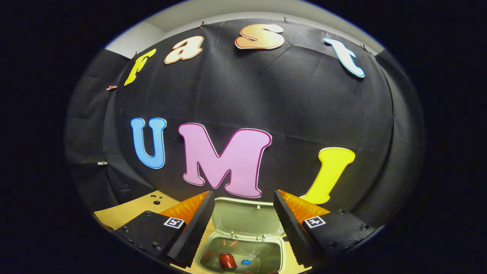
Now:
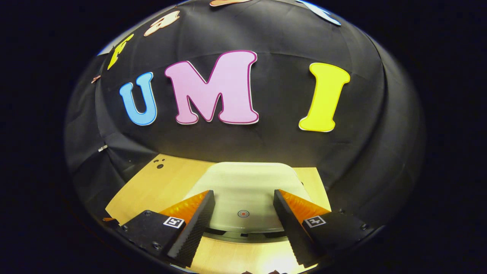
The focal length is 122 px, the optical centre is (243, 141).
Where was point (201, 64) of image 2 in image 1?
[216, 132]
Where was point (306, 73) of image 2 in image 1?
[314, 159]
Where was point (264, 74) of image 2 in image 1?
[275, 157]
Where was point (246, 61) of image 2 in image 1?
[260, 144]
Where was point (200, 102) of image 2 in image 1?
[209, 171]
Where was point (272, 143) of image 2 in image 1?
hidden
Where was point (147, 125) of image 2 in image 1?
[153, 168]
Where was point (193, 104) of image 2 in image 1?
[202, 170]
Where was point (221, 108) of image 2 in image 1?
[228, 181]
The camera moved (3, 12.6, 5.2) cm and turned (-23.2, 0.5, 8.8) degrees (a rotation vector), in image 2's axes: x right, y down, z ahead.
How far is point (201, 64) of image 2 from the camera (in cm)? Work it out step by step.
Same point in image 1: (216, 132)
Lens distortion: too large to triangulate
Estimated depth ~ 31.6 cm
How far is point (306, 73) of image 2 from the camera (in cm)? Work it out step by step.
Same point in image 1: (314, 159)
Lens distortion: too large to triangulate
Estimated depth ~ 28.4 cm
